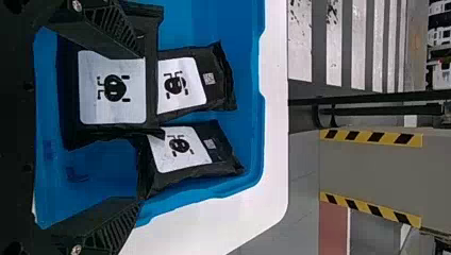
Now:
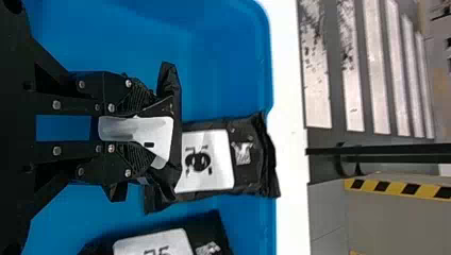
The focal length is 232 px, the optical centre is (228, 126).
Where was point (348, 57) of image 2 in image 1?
[333, 10]
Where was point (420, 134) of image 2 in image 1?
[392, 91]
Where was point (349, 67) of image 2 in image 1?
[333, 20]
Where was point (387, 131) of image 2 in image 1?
[363, 86]
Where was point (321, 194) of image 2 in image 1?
[299, 144]
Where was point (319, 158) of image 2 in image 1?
[299, 109]
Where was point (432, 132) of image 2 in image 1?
[402, 89]
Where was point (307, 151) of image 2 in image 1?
[289, 102]
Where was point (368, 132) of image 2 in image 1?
[345, 87]
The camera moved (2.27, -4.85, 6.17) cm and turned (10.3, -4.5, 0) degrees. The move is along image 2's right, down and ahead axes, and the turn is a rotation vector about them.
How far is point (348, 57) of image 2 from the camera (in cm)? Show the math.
Match in image 1: (333, 10)
Lens distortion: small
Corrected for the turn = (333, 10) rotated by (-10.3, 4.5, 0) degrees = (347, 55)
Shift in y = 55 - 57 = -2 px, too small to triangulate
Depth ≈ 246.2 cm
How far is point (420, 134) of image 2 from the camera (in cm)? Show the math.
Match in image 1: (392, 91)
Lens distortion: small
Corrected for the turn = (392, 91) rotated by (-10.3, 4.5, 0) degrees = (419, 132)
Shift in y = 132 - 134 = -2 px, too small to triangulate
Depth ≈ 414.8 cm
